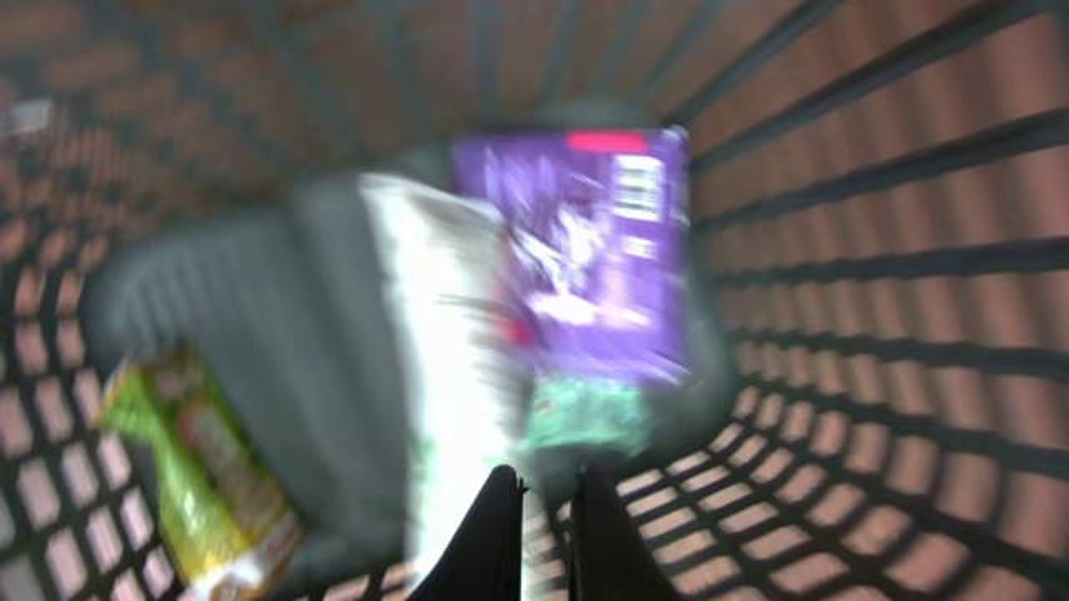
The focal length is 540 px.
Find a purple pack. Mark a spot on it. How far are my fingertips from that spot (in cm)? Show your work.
Where the fingertips would meet: pixel (531, 494), depth ≈ 9.5 cm
Purple pack: pixel (585, 186), depth ≈ 27.3 cm
Ahead = object depth − fingertip depth = 27.3 − 9.5 = 17.8 cm
Right of the fingertips ≈ 2.5 cm
Down from the fingertips ≈ -9.2 cm
Total distance = √(ahead² + right² + down²) = √(17.8² + 2.5² + (-9.2)²) = 20.2 cm
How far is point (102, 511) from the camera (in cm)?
27.2
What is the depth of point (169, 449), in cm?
26.7
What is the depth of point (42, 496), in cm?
24.7
